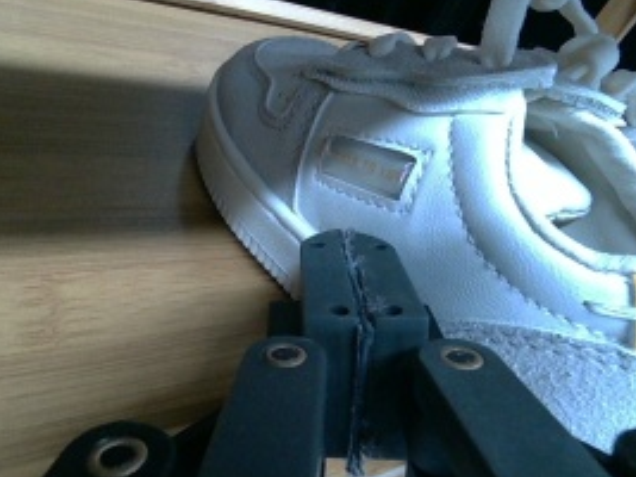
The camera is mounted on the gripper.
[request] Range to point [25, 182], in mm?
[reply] 125 millimeters.
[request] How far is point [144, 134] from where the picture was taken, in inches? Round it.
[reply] 6 inches.
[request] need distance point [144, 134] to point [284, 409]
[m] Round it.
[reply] 0.12 meters.
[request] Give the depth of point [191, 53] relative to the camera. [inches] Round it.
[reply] 8 inches.
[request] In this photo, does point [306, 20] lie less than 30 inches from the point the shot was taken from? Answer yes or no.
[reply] Yes.
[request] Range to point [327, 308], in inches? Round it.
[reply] 3 inches.
